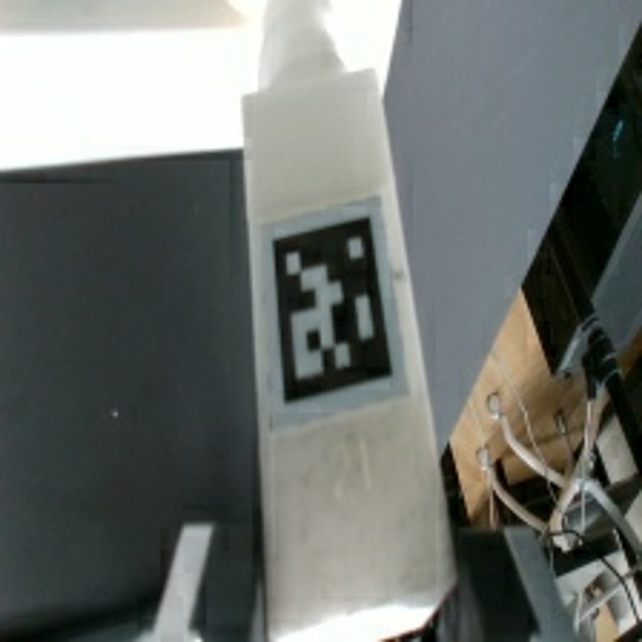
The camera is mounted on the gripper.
**Question:** How far does pixel [385, 173] lie from the point of view of this shot?
**Answer:** 9.7 cm

**Question:** Give me the range from the camera to pixel [477, 408].
**Answer:** 217.3 cm

**Question:** Range to pixel [156, 73]?
**Answer:** 14.1 cm

